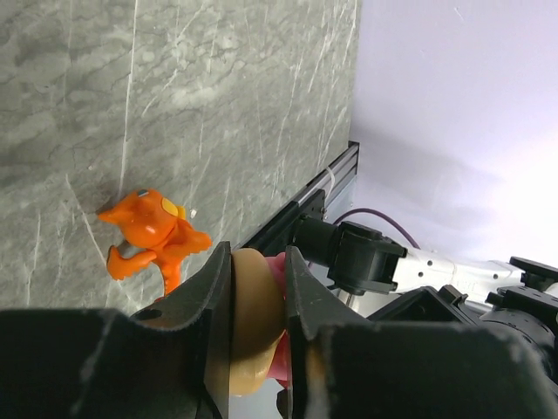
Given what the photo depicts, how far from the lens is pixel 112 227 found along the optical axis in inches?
9.31

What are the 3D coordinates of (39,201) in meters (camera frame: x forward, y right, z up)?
(0.190, -0.134, 0.006)

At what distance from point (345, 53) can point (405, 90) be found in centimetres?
15.4

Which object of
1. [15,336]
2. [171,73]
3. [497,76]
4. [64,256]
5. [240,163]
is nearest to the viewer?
[15,336]

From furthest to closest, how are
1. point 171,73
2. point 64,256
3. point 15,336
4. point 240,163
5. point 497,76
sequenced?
1. point 497,76
2. point 240,163
3. point 171,73
4. point 64,256
5. point 15,336

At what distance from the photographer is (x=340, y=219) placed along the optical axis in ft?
2.395

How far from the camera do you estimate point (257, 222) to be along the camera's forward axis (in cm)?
42.0

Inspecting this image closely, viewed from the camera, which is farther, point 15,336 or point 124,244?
point 124,244

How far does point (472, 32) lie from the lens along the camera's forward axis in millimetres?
529

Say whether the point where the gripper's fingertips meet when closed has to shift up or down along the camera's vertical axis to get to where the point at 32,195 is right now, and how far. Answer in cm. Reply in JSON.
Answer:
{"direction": "up", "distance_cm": 2.7}

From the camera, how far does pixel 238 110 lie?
328 millimetres

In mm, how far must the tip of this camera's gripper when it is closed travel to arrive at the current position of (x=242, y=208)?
235

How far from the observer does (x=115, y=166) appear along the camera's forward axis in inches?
8.90

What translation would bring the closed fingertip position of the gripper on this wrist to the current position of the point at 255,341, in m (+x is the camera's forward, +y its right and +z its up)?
(-0.025, -0.002, -0.030)

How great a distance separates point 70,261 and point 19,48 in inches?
4.81

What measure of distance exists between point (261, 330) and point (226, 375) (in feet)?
0.071

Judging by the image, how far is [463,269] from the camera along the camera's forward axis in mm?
451

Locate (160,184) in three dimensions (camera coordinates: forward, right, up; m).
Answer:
(0.266, -0.091, 0.021)

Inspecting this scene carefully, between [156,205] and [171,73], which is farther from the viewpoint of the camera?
[171,73]

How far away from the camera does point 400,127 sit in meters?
0.652

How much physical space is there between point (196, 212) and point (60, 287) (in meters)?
0.126

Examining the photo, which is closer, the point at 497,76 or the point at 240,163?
the point at 240,163

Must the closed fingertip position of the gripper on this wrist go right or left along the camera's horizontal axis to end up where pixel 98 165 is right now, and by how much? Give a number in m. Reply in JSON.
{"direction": "left", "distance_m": 0.108}

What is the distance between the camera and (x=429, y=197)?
0.691m

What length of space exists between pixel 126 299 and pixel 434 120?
582 millimetres

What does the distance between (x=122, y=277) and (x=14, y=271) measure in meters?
0.066

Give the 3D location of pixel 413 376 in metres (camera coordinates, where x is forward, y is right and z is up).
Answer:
(0.030, 0.012, -0.015)
